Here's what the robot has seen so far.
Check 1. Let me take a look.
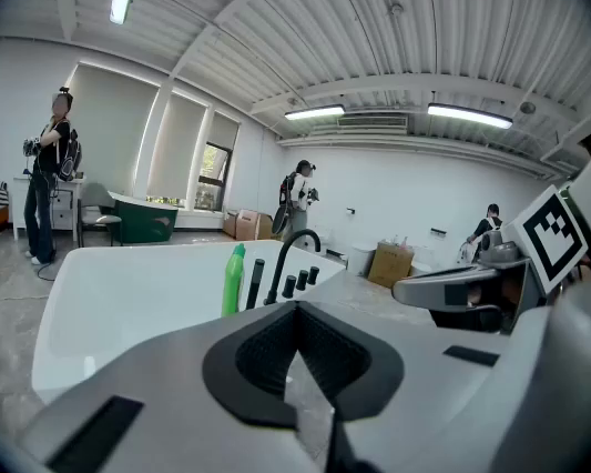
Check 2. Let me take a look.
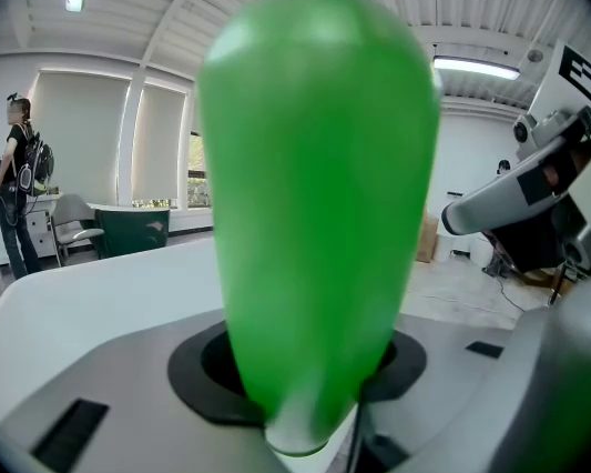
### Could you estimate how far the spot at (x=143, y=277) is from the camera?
roughly 35 cm

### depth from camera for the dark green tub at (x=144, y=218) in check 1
roughly 177 cm

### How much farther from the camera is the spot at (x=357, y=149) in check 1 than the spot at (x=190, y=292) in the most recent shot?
279 cm

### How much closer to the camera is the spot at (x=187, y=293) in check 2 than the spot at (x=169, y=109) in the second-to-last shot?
162 cm

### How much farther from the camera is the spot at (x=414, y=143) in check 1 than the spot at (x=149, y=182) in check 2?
30 cm

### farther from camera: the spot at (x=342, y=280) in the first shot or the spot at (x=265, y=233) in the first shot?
the spot at (x=265, y=233) in the first shot

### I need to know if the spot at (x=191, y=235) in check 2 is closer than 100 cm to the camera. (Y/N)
N

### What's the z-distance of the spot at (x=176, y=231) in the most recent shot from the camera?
roughly 245 cm

